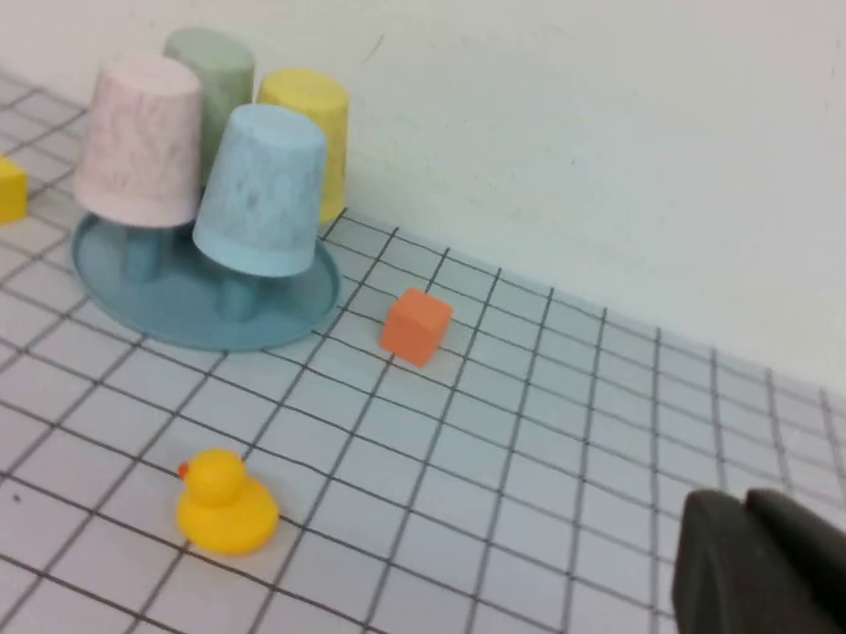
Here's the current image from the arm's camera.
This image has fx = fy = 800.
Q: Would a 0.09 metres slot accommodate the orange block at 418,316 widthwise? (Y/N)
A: Y
